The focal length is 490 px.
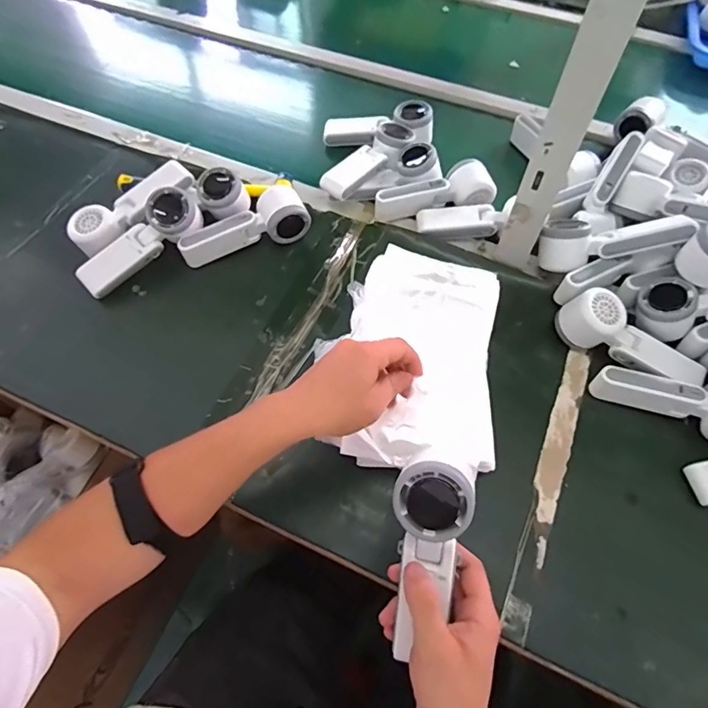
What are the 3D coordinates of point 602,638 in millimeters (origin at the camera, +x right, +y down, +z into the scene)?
(220, 252, 429)

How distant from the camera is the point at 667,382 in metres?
0.506

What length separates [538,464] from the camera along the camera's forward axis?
19.96 inches

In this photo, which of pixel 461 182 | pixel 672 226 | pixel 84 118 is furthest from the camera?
pixel 84 118

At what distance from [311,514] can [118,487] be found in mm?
232

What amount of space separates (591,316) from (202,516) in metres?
0.443

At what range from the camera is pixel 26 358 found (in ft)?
1.868

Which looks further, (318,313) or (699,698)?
(318,313)

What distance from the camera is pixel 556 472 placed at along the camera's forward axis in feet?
1.648

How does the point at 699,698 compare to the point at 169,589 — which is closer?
the point at 699,698

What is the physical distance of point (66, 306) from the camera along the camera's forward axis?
0.604 metres

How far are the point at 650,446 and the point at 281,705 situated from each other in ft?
1.578

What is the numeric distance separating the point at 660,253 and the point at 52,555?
26.75 inches

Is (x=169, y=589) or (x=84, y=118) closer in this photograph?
(x=84, y=118)

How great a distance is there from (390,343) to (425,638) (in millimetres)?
219

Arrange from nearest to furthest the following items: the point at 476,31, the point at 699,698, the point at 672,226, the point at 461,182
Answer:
the point at 699,698
the point at 672,226
the point at 461,182
the point at 476,31

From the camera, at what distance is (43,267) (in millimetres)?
630

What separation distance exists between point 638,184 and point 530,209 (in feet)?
0.602

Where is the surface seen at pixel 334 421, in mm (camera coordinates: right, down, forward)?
(-15, 54, 385)

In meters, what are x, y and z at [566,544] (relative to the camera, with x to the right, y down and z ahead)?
(0.206, 0.185, 0.469)

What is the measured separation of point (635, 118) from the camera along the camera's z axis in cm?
73.7

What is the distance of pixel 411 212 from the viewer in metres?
0.677

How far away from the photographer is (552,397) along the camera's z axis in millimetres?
545
